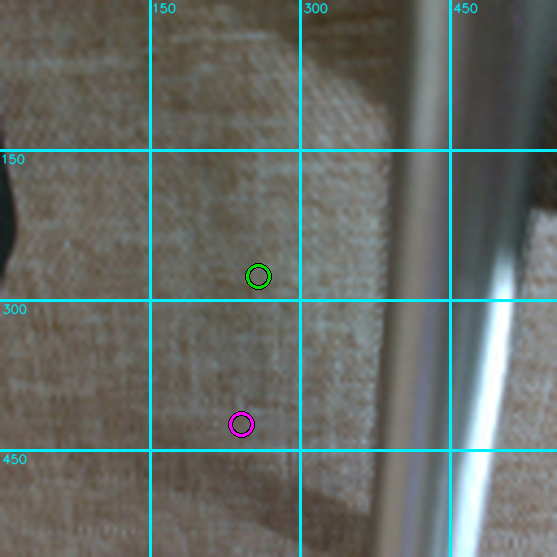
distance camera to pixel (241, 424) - 3 inches
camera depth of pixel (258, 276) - 3 inches
